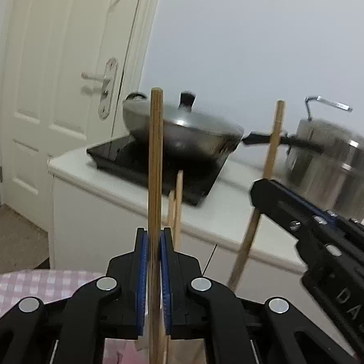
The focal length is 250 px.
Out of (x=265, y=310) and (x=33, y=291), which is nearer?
(x=265, y=310)

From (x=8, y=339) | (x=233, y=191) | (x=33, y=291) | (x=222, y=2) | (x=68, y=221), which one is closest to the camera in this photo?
(x=8, y=339)

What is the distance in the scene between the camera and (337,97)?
2.273 ft

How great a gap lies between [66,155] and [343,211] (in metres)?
0.660

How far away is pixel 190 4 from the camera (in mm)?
722

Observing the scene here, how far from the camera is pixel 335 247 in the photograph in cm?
9.1

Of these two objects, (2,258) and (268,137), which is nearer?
(268,137)

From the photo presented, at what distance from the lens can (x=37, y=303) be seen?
0.061m

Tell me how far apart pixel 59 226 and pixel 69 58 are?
773 millimetres

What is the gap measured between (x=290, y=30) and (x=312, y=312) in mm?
800

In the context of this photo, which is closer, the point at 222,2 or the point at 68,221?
the point at 68,221

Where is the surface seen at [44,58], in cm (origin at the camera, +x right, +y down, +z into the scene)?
(-63.9, -59.1, 95.7)

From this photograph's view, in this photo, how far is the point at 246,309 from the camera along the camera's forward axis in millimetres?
74

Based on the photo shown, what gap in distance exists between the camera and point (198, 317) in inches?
2.71

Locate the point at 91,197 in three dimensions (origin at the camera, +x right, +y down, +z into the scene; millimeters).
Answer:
(-181, 32, 482)

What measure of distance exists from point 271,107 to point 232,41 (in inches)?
10.02

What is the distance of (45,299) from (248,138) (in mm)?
468

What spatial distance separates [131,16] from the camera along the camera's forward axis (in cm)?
78.6

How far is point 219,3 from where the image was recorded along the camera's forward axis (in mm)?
697

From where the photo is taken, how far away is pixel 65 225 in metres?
0.532

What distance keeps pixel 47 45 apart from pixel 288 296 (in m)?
1.302

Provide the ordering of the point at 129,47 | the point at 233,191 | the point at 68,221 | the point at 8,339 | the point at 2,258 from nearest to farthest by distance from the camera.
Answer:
the point at 8,339 < the point at 68,221 < the point at 233,191 < the point at 129,47 < the point at 2,258

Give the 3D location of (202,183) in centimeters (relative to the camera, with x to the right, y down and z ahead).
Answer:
(4.1, 0.3, 51.3)
